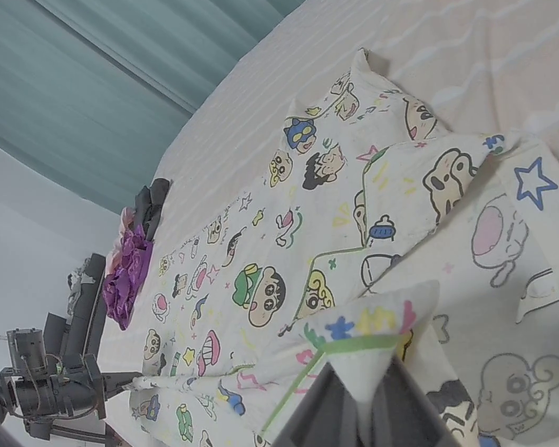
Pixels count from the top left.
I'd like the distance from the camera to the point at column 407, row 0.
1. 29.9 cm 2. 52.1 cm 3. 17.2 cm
1. 29.9 cm
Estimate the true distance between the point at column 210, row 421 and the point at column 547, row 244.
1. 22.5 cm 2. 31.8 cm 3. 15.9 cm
2. 31.8 cm
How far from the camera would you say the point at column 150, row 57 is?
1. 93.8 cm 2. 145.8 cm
2. 145.8 cm
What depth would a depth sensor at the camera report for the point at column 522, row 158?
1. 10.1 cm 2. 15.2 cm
1. 10.1 cm
